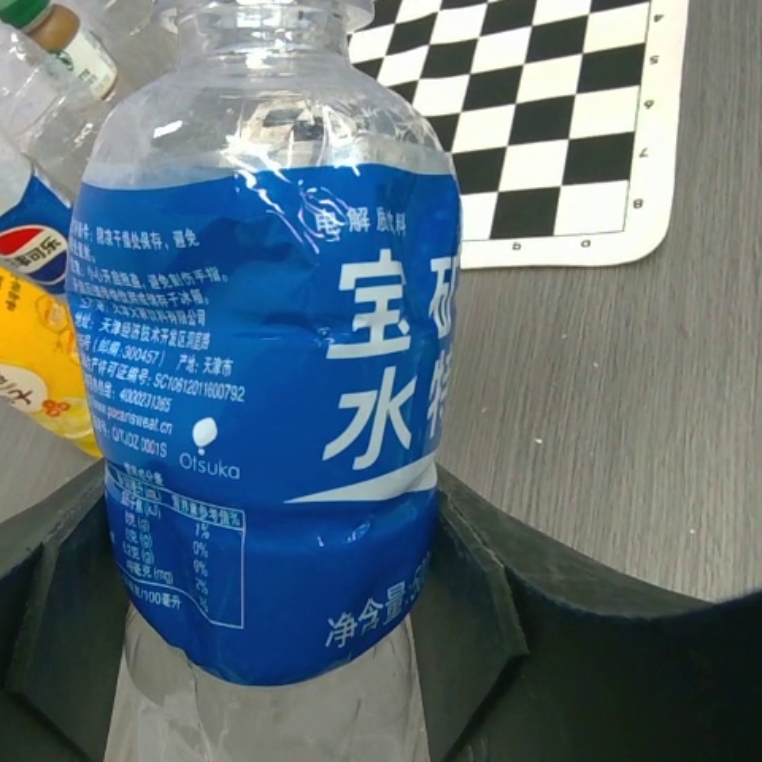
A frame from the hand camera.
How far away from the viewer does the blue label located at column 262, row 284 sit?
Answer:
It's 0.081m away.
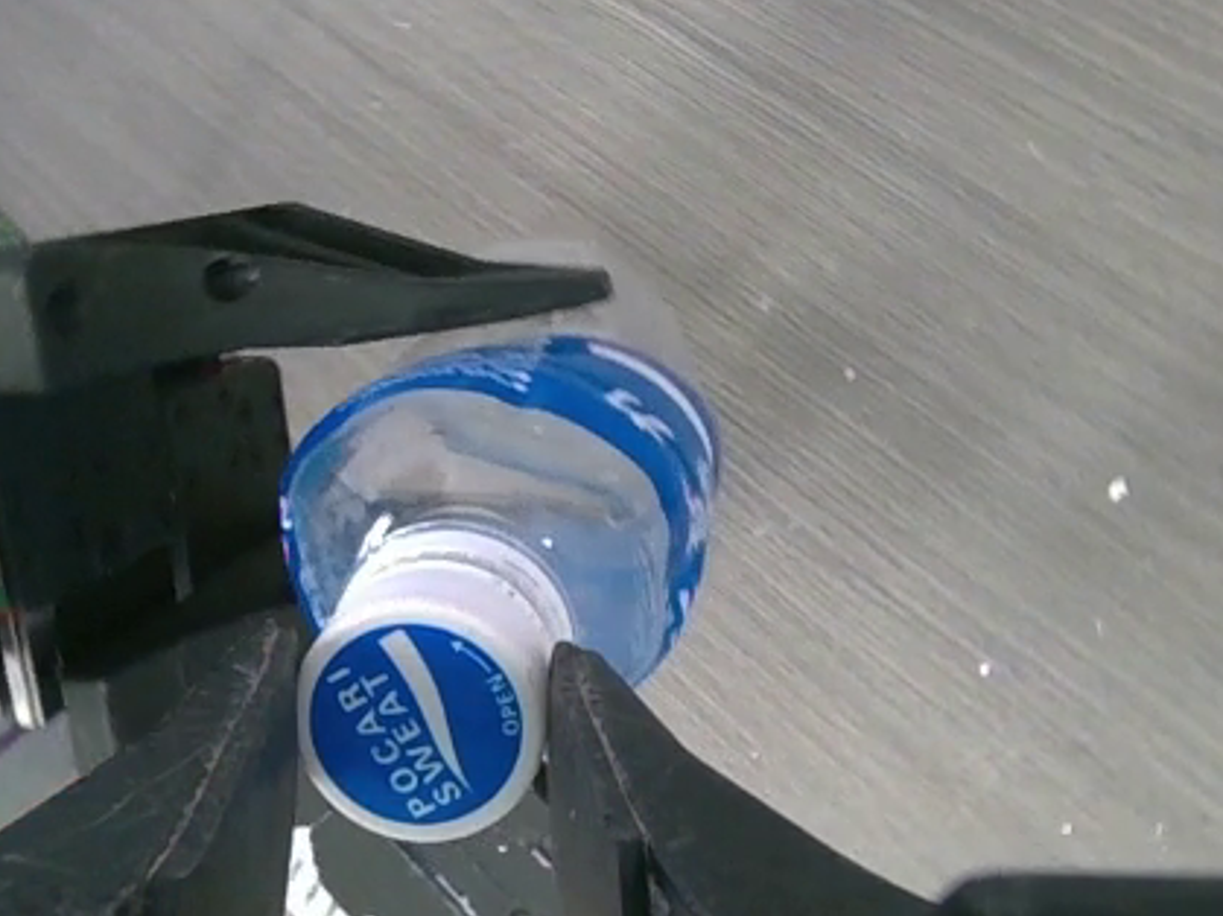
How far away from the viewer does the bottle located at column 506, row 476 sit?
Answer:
It's 0.182m away.
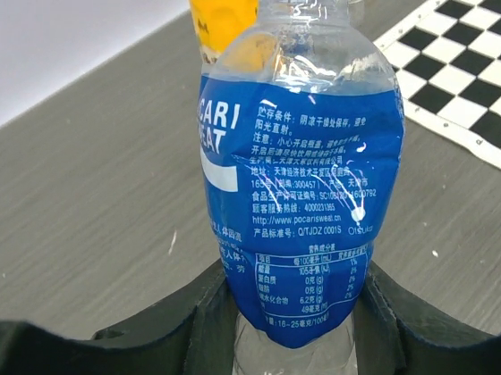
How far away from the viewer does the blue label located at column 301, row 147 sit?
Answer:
It's 0.092m away.
